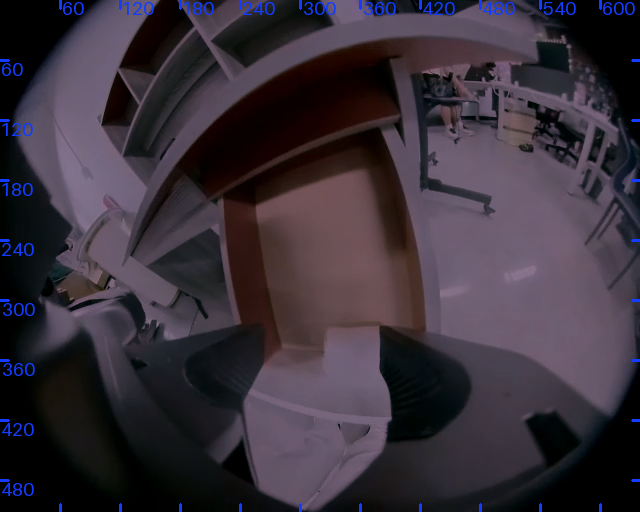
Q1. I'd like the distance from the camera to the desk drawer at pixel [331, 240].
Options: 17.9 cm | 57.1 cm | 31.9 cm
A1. 17.9 cm

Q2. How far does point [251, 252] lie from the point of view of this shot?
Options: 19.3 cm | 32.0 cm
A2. 19.3 cm

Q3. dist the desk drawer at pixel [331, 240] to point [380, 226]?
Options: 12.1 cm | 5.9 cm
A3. 5.9 cm

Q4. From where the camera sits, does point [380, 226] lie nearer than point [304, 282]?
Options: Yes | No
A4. Yes

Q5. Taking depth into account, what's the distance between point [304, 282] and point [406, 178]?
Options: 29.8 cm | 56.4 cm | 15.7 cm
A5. 15.7 cm

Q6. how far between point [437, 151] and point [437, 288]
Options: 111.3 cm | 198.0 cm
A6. 198.0 cm

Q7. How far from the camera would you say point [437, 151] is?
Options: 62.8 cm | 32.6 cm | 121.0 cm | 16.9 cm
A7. 121.0 cm

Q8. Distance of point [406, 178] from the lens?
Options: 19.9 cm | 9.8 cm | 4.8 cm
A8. 9.8 cm

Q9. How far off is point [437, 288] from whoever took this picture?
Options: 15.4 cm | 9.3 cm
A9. 9.3 cm

